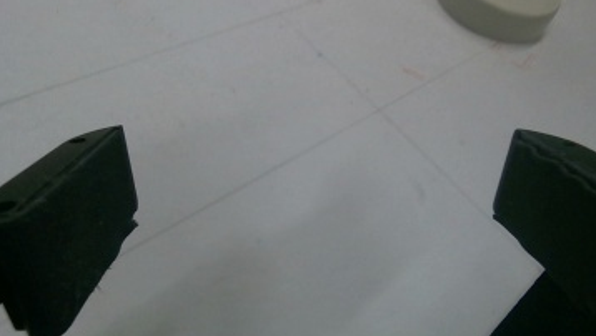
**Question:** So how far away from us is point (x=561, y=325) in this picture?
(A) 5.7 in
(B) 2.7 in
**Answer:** A

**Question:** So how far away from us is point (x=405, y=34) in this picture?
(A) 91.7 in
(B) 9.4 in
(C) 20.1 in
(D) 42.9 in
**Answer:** B

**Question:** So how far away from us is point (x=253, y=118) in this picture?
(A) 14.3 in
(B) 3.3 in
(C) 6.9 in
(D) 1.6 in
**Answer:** C

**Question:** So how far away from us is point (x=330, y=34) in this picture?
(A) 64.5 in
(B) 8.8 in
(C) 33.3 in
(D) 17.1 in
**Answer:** B

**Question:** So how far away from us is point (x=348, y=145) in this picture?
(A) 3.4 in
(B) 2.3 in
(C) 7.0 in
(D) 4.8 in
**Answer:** C

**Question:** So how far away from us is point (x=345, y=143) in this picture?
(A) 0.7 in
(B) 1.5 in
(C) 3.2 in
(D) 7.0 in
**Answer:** D

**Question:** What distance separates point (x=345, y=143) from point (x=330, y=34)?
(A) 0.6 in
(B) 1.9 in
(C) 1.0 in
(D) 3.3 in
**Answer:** D

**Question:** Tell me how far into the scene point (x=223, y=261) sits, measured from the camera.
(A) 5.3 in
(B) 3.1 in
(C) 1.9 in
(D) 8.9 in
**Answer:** A

